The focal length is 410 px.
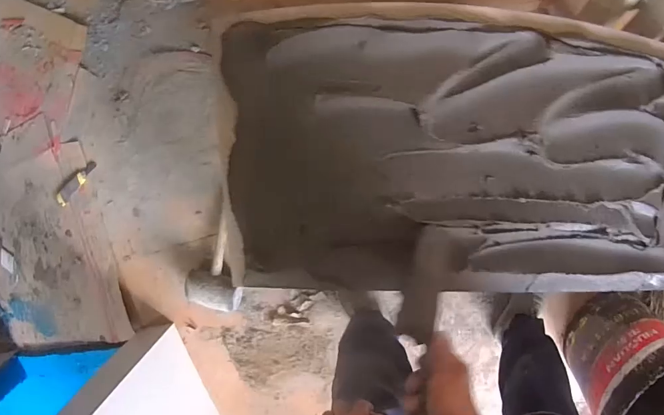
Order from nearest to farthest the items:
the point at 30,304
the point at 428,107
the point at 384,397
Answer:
1. the point at 428,107
2. the point at 384,397
3. the point at 30,304

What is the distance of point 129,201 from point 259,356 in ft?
1.69

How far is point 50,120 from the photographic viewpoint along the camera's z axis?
896mm

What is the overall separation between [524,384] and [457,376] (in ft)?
1.12

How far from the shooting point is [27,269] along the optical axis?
3.321 feet

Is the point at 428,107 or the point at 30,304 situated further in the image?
the point at 30,304

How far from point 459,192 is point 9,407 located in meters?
1.74

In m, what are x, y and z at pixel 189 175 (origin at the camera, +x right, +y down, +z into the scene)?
(-0.330, -0.079, 0.922)

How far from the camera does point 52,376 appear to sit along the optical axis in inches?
42.74

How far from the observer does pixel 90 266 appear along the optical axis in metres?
0.98

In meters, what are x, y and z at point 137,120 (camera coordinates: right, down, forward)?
(-0.460, -0.220, 0.897)

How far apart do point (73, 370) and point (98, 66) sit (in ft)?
3.13

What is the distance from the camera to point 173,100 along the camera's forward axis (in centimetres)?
87.1

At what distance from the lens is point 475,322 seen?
35.54 inches

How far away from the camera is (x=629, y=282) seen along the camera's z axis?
0.57 metres

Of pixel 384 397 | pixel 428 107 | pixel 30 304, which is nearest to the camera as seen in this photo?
pixel 428 107

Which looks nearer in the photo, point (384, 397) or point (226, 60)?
point (226, 60)

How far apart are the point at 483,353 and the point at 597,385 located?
313 millimetres

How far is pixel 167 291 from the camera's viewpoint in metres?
0.97

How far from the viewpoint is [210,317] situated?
986 mm

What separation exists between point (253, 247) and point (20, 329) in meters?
1.12

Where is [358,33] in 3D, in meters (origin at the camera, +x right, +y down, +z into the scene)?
(0.036, -0.221, 0.489)
